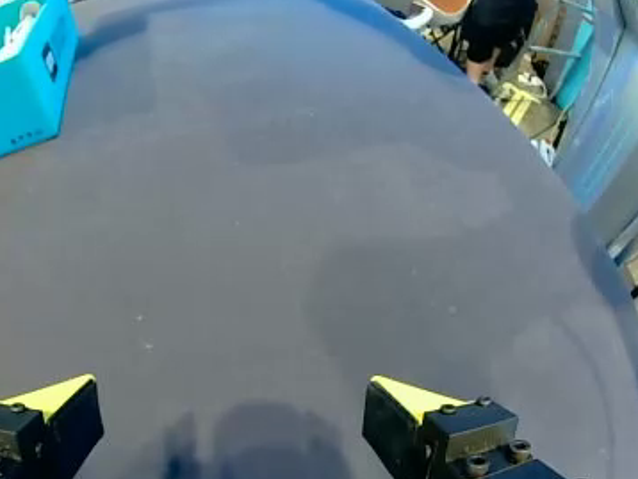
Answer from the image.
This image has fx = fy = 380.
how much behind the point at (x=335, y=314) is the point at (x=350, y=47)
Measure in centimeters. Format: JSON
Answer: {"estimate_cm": 26.7}
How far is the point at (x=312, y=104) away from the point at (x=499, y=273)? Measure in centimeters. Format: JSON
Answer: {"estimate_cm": 30.5}
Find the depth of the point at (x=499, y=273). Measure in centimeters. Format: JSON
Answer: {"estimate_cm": 35.4}
